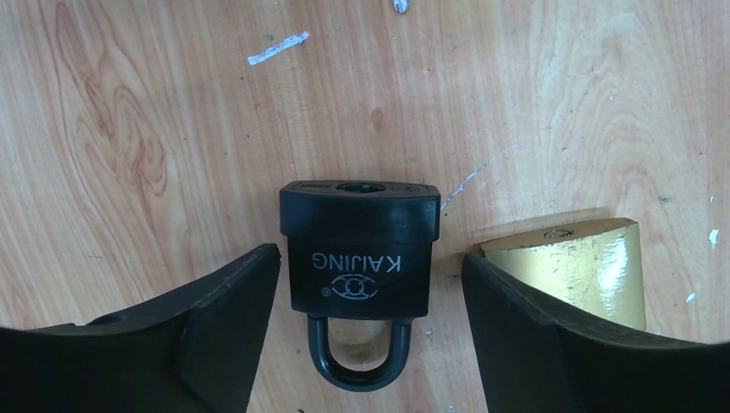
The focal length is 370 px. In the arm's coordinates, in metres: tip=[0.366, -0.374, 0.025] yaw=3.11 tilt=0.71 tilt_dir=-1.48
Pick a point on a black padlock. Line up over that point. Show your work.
Black padlock: at (358, 225)
Where the gripper would land: (369, 256)
Offset right in the picture ≈ -0.002 m
Offset up in the picture ≈ 0.017 m
Picture right, in the arm's axes = (cos(yaw), sin(yaw)) = (cos(3.11), sin(3.11)) = (-1.000, 0.032)
Picture up, in the arm's axes = (-sin(yaw), cos(yaw)) = (-0.032, -1.000)
Move = offset right * picture right + offset up * picture up = -0.002 * (-1.000, 0.032) + 0.017 * (-0.032, -1.000) = (0.001, -0.017) m
Goal = tip + move = (0.366, -0.374) + (0.001, -0.017) = (0.367, -0.391) m
Distance to move = sqrt(0.001^2 + (-0.017)^2) = 0.017 m
Lined up to begin with (within 0.02 m)? 0.017 < 0.02, so yes
